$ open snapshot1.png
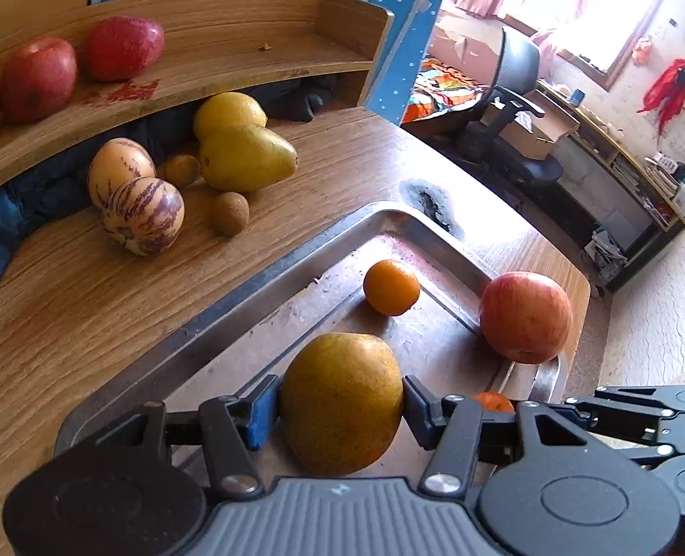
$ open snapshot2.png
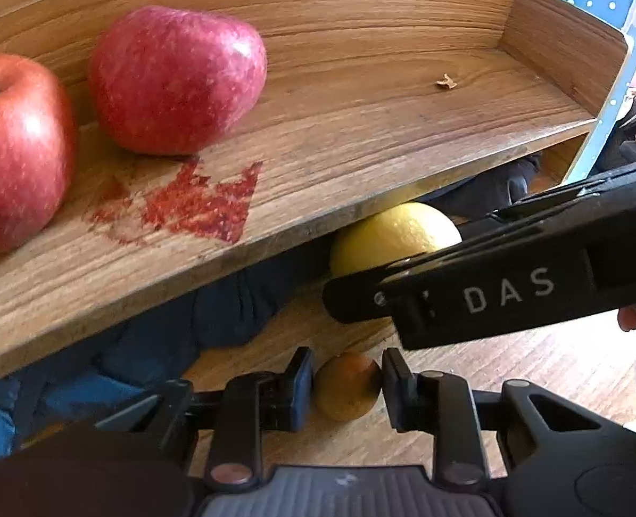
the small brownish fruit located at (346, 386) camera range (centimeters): 13
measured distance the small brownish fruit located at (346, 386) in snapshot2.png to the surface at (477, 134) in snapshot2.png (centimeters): 14
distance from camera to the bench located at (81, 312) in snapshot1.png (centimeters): 16
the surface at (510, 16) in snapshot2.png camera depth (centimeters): 25
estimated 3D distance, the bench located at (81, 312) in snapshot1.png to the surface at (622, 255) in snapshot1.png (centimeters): 244
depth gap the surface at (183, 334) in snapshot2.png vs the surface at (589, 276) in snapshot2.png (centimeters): 9
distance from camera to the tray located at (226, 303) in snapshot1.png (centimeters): 18
